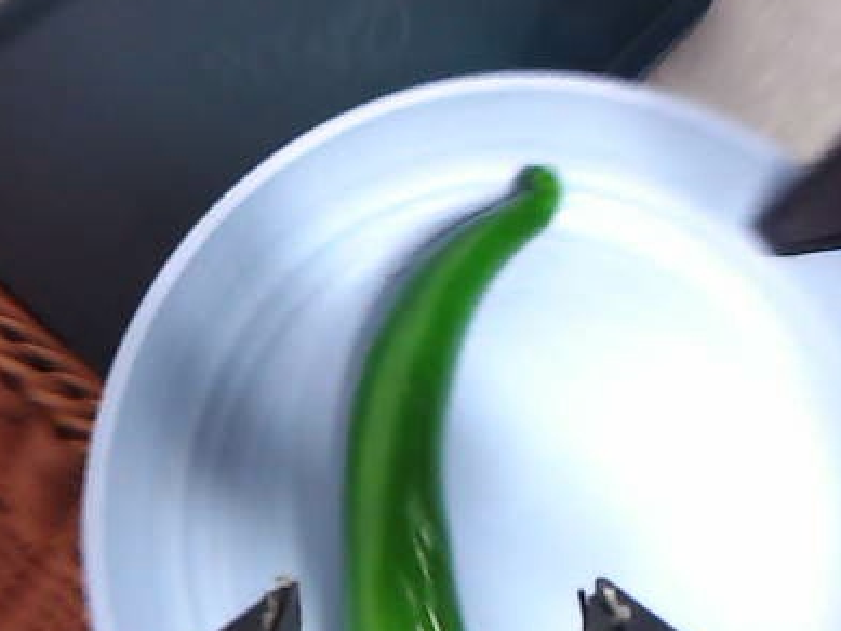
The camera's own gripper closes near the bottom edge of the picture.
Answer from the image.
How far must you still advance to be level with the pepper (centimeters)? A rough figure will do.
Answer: approximately 7cm
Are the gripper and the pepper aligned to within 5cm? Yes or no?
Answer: yes
